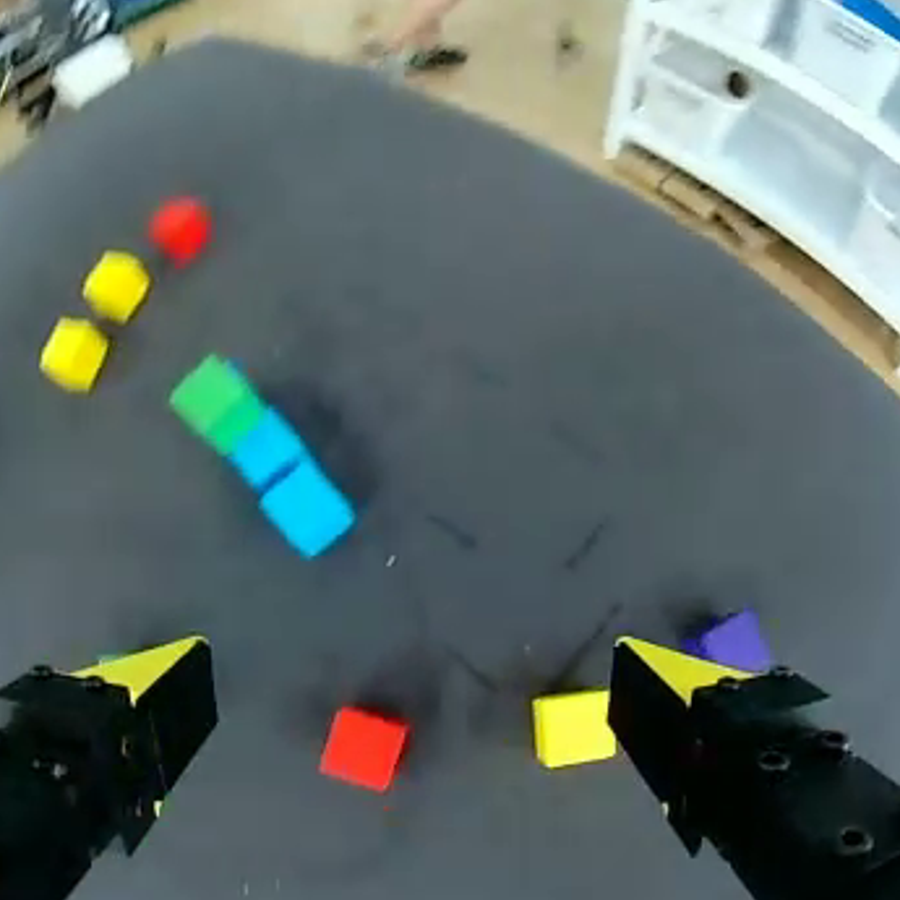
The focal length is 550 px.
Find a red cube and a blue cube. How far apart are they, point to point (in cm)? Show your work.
Red cube: pixel (366, 744), depth ~ 20.8 cm
Blue cube: pixel (301, 504), depth ~ 25.4 cm
Offset in the image plane ~ 10.4 cm
Depth offset = 25.4 - 20.8 = 4.6 cm
Distance = sqrt(offset in the image plane**2 + depth offset**2) = sqrt(10.4**2 + 4.6**2) = 11.4 cm
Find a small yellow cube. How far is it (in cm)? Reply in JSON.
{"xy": [116, 288], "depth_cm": 32.5}
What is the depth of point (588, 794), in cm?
22.1
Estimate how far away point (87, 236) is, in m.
0.385
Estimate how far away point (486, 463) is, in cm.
29.2
